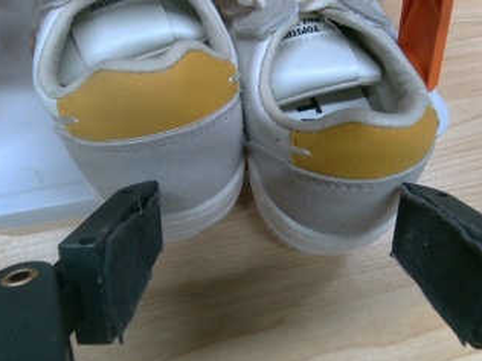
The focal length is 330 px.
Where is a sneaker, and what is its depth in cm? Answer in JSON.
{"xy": [136, 79], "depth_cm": 6.7}
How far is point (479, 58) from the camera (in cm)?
22.3
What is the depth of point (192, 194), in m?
0.097
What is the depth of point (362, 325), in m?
0.136
